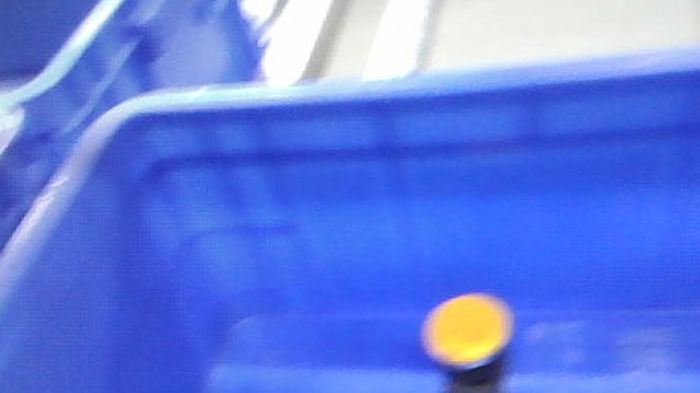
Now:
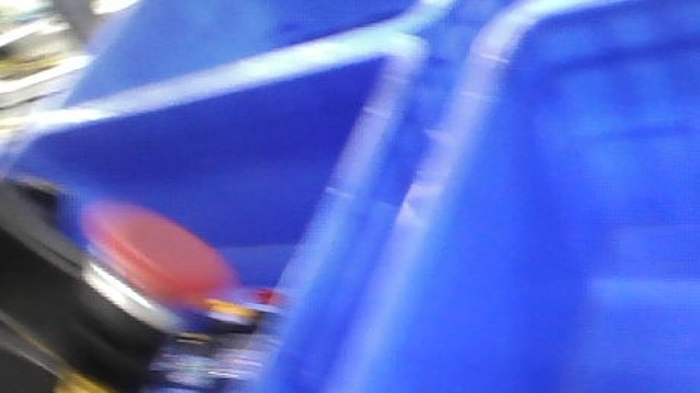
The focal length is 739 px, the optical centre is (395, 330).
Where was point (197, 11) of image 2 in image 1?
out of view
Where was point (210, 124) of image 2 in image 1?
out of view
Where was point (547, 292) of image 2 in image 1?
[146, 381]
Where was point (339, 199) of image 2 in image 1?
out of view
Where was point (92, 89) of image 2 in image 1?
out of view
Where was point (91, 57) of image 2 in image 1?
out of view
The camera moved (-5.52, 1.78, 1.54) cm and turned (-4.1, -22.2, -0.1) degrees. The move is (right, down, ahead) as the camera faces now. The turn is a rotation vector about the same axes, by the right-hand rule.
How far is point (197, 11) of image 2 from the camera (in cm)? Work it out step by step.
Match in image 1: out of view, so can't triangulate
Depth by eye ≈ 79.4 cm
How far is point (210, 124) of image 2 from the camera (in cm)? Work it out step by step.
Match in image 1: out of view, so can't triangulate
Depth by eye ≈ 53.4 cm
